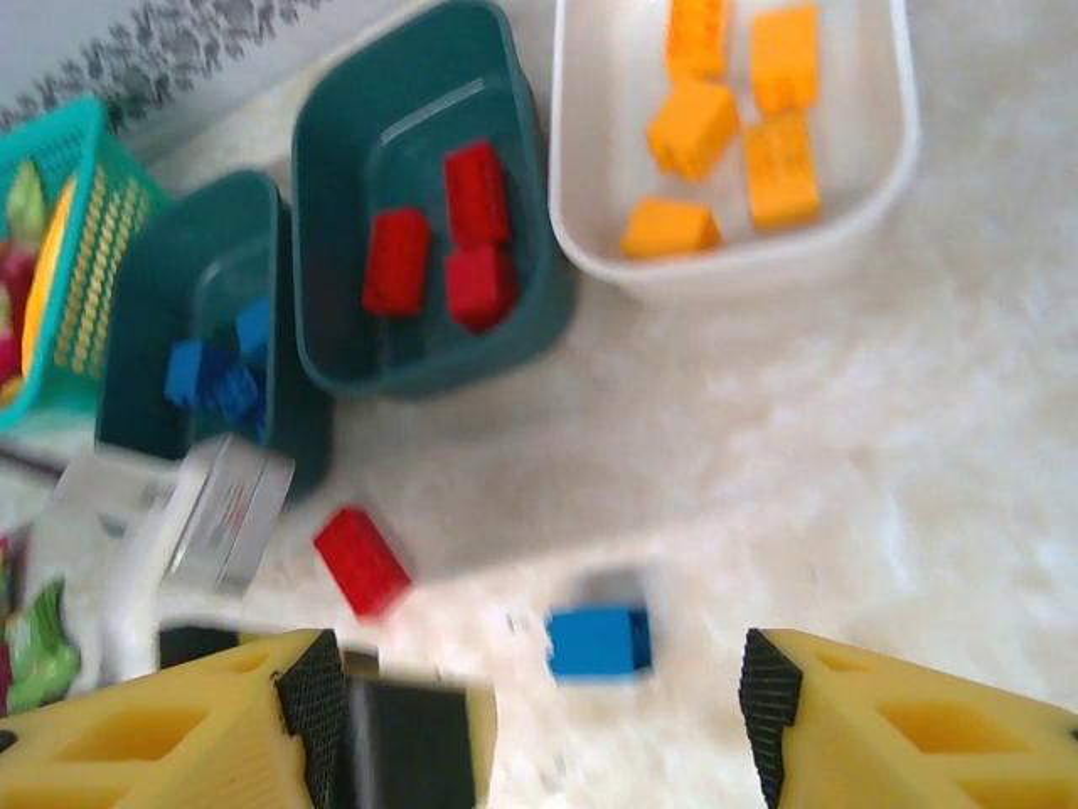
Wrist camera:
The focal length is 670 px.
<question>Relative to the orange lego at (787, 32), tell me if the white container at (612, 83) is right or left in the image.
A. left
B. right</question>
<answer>A</answer>
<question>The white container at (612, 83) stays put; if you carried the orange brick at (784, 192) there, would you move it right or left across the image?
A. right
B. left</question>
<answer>B</answer>
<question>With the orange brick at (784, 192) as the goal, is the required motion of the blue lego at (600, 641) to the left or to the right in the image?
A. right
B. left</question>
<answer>A</answer>
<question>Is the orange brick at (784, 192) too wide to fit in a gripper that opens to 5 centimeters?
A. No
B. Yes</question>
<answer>A</answer>
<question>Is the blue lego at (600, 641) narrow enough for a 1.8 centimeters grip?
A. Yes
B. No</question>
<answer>B</answer>
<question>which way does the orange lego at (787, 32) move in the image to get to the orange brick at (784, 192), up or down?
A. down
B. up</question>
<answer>A</answer>
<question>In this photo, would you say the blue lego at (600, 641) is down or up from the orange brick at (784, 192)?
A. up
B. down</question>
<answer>B</answer>
